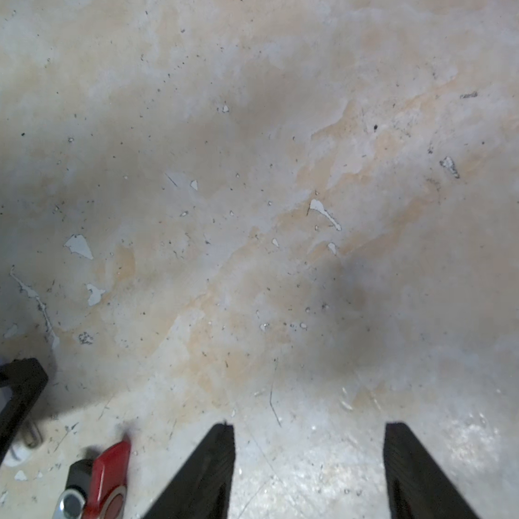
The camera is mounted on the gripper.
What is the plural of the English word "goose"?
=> Geese
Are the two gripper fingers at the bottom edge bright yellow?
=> No, they are black.
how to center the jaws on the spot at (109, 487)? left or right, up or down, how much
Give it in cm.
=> left 9.1, then down 7.3
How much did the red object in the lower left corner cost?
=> The photo doesn't show what it cost, so I can't tell.
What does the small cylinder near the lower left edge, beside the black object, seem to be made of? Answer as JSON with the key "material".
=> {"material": "metal"}
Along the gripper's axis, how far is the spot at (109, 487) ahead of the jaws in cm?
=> 2.9
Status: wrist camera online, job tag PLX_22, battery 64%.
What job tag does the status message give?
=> The job tag is PLX_22.
